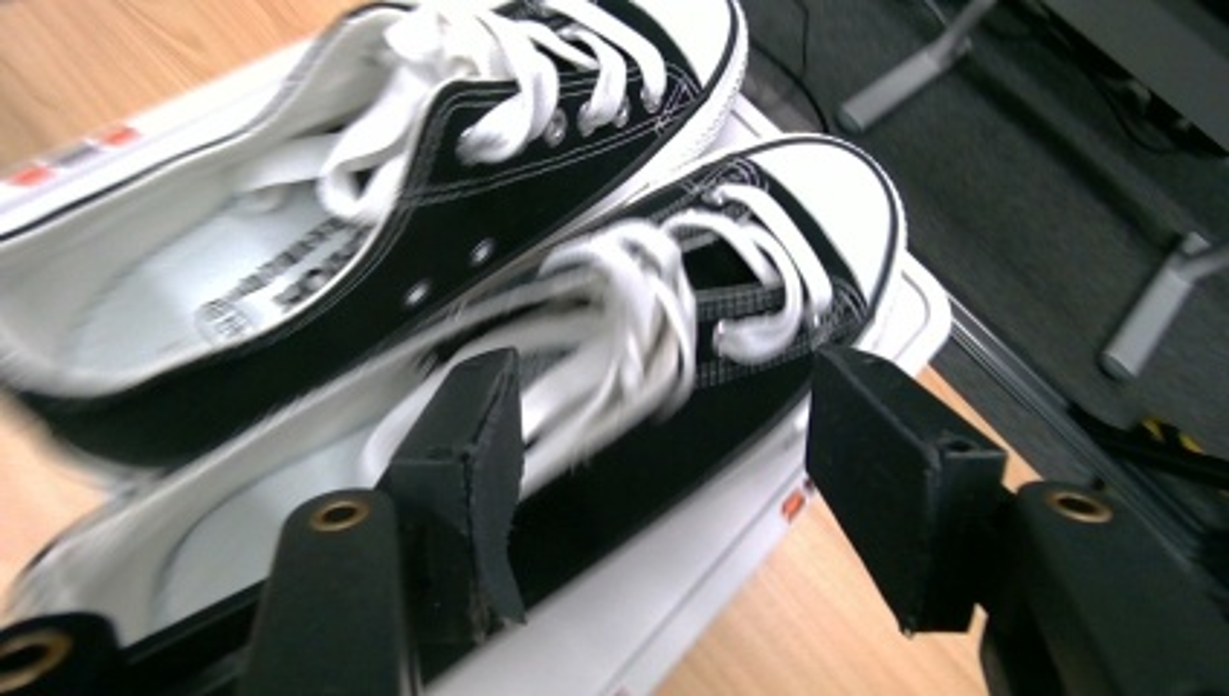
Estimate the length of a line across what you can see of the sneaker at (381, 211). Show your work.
Physical size ≈ 7.5 cm
Endpoints: (295, 72), (441, 309)
Size in pixels = √((441 − 295)² + (309 − 72)²) = 278 px
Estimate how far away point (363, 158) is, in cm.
16.5
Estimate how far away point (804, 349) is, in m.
0.197
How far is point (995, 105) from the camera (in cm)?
155.4
